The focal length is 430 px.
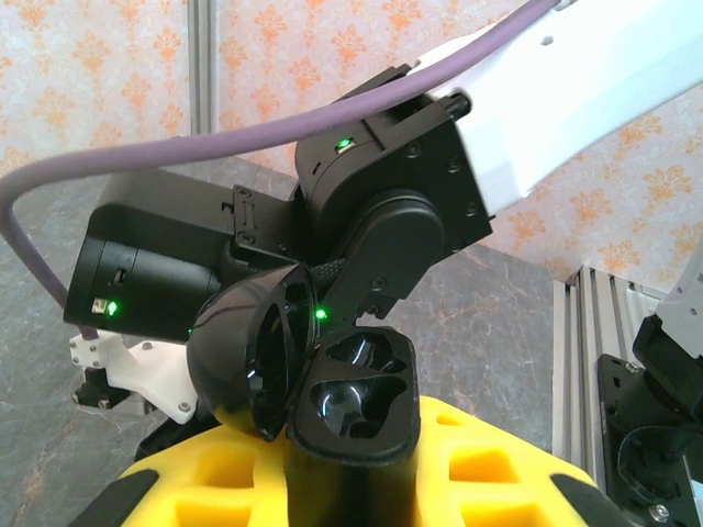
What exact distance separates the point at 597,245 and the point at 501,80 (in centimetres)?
61.8

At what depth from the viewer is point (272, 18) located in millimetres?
696

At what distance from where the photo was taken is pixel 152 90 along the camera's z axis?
71.7cm

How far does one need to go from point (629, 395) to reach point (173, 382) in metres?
0.42

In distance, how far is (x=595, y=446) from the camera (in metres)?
0.41

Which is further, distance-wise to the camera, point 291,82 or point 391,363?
point 291,82

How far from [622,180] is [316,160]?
601 mm

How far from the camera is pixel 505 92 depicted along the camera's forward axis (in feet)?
0.48

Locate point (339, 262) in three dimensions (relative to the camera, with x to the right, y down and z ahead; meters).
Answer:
(-0.002, -0.001, 0.155)

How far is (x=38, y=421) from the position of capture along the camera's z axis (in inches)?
13.18

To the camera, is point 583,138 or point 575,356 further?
point 575,356

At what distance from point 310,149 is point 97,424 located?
300 millimetres

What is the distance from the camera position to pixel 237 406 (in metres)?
0.07

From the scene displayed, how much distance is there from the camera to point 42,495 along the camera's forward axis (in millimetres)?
295

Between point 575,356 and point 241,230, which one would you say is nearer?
point 241,230

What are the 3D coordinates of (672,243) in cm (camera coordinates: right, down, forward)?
(47.5, -3.1, 62.2)

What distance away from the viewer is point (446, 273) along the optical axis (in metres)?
0.60

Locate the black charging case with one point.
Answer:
(354, 407)

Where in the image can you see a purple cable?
(166, 159)
